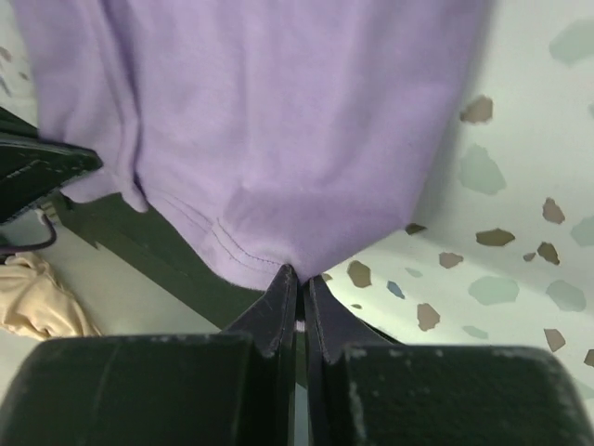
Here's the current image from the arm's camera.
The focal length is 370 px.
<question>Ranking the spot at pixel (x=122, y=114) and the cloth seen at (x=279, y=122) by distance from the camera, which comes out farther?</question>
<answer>the spot at pixel (x=122, y=114)</answer>
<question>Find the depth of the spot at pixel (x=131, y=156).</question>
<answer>around 0.244 m</answer>
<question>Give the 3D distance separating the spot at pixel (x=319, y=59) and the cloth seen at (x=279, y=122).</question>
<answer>around 0.035 m</answer>
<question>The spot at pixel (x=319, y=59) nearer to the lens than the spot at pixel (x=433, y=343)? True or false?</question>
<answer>false</answer>
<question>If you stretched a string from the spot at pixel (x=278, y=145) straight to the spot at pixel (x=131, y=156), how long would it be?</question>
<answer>around 0.128 m</answer>
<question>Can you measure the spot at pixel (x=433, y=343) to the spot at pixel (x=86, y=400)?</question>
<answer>around 0.031 m</answer>
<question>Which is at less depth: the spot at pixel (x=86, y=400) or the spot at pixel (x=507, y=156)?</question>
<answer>the spot at pixel (x=86, y=400)</answer>
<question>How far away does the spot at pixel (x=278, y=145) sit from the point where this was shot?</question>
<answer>around 0.172 m</answer>
